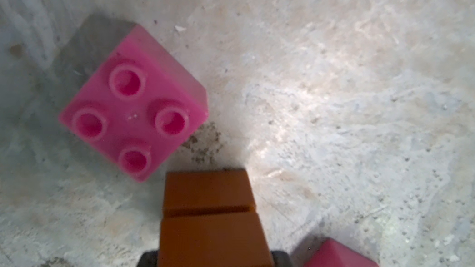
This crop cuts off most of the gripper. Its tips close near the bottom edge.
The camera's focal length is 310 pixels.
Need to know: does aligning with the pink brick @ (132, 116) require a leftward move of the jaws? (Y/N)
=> Y
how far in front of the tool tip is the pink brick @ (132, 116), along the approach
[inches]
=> 0.5 inches
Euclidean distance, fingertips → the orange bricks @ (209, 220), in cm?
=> 1.5 centimetres
